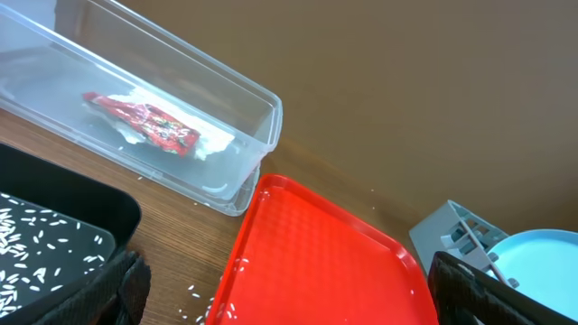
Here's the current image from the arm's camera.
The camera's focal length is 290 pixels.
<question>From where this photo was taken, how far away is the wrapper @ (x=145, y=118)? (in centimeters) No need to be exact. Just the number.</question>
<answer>32</answer>
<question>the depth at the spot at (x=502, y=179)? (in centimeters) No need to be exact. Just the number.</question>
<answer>67</answer>
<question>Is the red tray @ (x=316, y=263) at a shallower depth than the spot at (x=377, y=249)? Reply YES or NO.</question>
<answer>YES.</answer>
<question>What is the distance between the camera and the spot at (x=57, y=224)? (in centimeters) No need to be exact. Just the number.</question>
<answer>24</answer>
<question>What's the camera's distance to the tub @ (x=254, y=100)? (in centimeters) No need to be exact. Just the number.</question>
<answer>46</answer>
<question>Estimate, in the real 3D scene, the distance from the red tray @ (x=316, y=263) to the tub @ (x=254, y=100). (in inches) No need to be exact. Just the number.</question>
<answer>10</answer>
